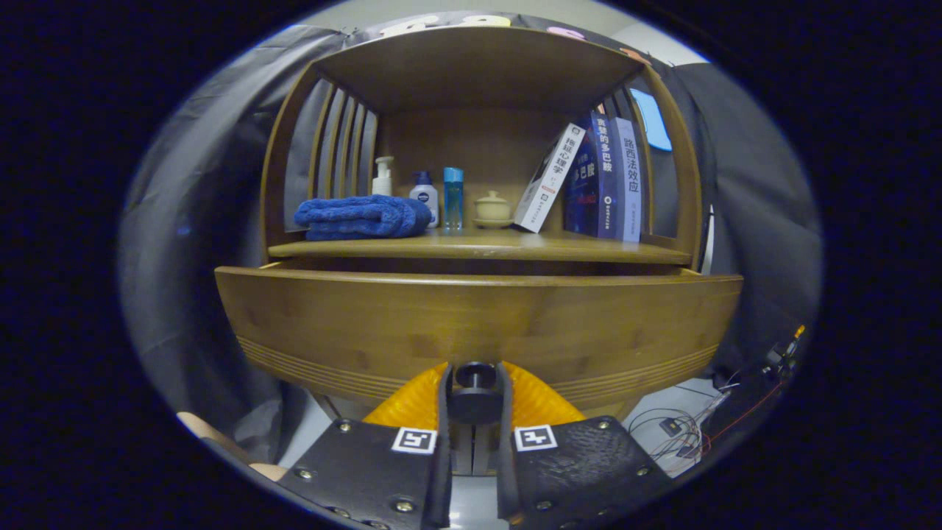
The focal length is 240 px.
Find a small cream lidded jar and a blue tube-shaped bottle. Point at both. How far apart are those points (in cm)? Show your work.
Small cream lidded jar: pixel (492, 209), depth ≈ 42.6 cm
Blue tube-shaped bottle: pixel (452, 196), depth ≈ 44.2 cm
Difference across the image ≈ 8.4 cm
Depth difference = 44.2 − 42.6 = 1.6 cm
Total distance = √(difference across the image² + depth difference²) = √(8.4² + 1.6²) = 8.6 cm
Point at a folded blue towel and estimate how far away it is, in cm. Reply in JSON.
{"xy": [362, 218], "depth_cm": 26.0}
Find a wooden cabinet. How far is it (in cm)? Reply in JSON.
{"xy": [479, 95], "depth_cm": 39.2}
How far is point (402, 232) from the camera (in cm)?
27.3
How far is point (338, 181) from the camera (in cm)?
35.7
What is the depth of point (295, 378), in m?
0.16
